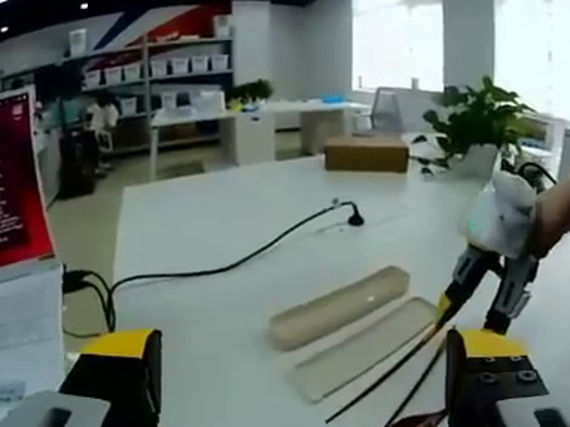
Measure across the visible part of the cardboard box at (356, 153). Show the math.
Real size ≈ 29.9 cm
Endpoints: (325, 153), (408, 153)
Size in the image = 408 - 325 = 83 px
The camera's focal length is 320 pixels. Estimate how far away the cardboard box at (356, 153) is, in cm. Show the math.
Depth = focal length * real size / size in the image = 320 * 29.9 / 83 = 115.3 cm
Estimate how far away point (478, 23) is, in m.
2.315
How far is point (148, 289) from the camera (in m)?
0.479
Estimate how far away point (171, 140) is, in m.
4.802
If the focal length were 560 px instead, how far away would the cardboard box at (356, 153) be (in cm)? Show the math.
Depth = focal length * real size / size in the image = 560 * 29.9 / 83 = 201.7 cm
